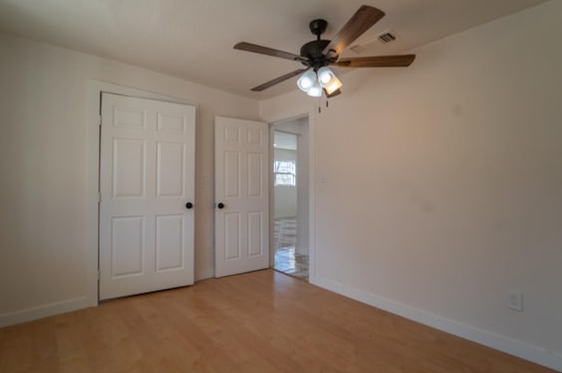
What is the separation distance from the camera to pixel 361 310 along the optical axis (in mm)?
2790

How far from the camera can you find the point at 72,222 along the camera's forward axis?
8.68ft

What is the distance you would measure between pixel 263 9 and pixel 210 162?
2113mm

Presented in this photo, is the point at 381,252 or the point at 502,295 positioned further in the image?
the point at 381,252

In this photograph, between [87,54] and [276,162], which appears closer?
[87,54]

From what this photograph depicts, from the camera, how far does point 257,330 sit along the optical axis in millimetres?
2339

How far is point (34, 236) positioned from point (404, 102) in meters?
3.60

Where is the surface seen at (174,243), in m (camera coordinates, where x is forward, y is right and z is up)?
(3.24, -1.25, -0.66)

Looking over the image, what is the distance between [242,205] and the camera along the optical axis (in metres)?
3.84

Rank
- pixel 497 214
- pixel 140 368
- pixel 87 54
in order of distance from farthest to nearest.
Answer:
pixel 87 54, pixel 497 214, pixel 140 368

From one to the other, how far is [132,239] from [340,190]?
234 cm

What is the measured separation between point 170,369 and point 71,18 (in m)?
2.67

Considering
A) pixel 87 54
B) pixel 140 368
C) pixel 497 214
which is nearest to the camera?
pixel 140 368

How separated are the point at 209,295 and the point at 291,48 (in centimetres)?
267

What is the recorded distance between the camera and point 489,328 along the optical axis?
2199 mm

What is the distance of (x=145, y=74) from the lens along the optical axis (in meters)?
3.08

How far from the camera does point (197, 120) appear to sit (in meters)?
3.54

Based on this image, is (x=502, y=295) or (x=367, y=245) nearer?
(x=502, y=295)

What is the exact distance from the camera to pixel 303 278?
365cm

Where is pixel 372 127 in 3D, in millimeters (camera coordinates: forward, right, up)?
(2889, 937, 609)

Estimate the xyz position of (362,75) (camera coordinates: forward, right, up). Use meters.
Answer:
(2.94, 0.86, 1.17)

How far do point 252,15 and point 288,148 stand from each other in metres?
7.78

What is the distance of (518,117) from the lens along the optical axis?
2076 mm
